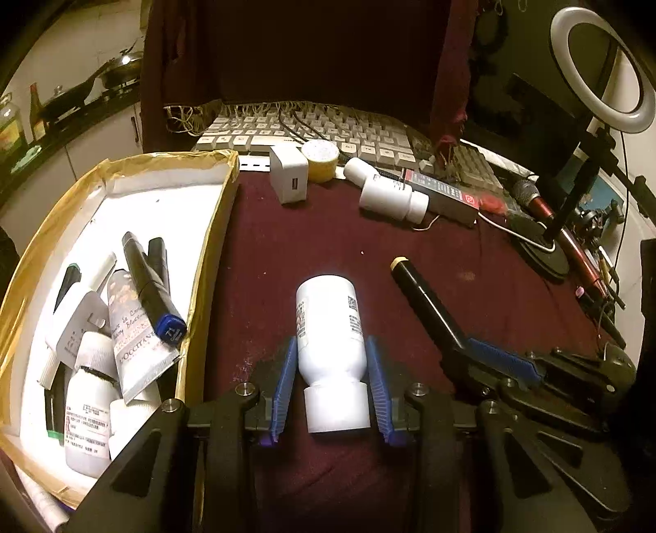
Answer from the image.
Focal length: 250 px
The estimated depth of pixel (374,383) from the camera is 4 inches.
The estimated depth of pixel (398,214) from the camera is 8 inches.
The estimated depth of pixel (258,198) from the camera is 9 inches.
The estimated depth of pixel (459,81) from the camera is 7 inches.
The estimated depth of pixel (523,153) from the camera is 13 inches.
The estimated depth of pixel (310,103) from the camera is 12 inches.
